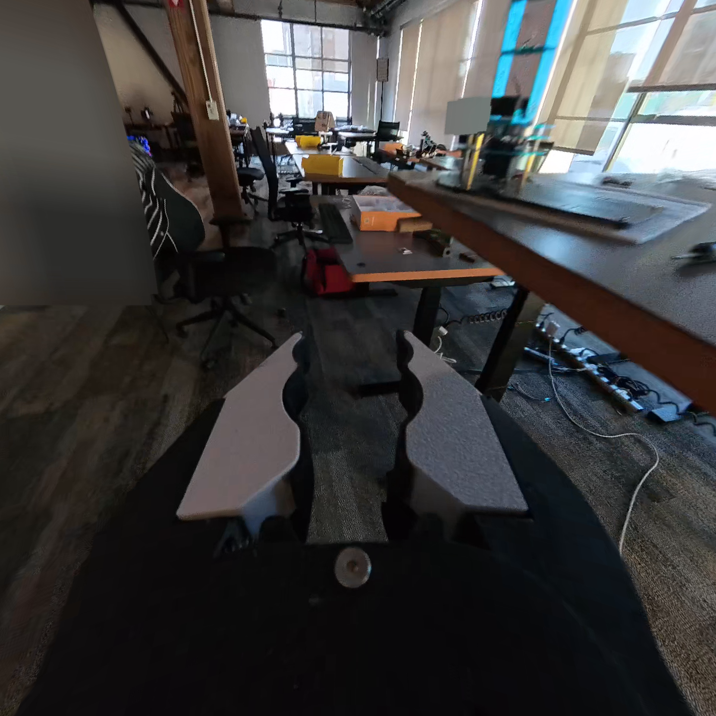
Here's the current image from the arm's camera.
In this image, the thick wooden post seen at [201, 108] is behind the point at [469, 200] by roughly 226 cm.
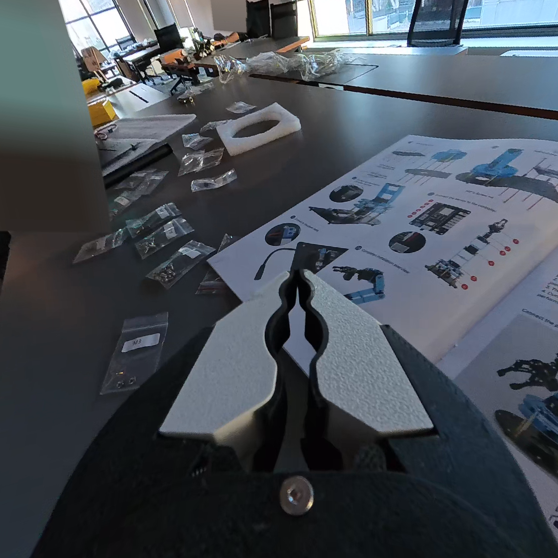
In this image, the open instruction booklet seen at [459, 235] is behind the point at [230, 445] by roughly 13 cm.
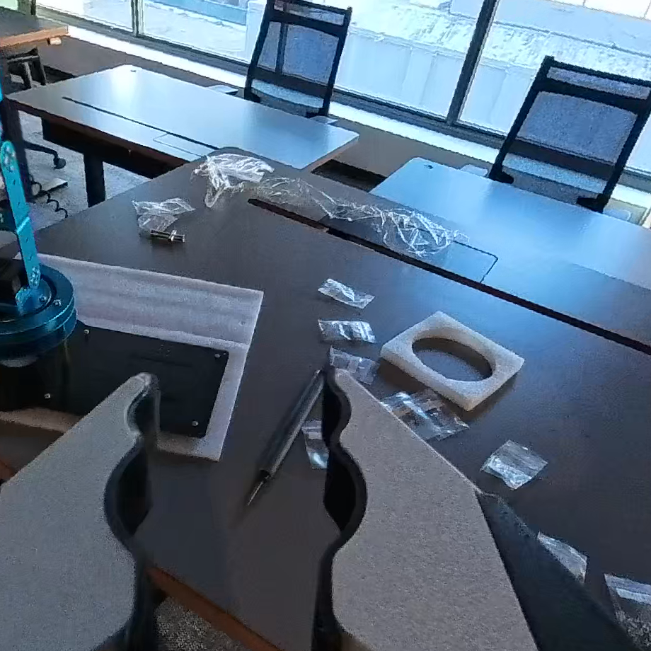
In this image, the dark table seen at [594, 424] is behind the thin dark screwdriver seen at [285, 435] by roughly 12 cm.
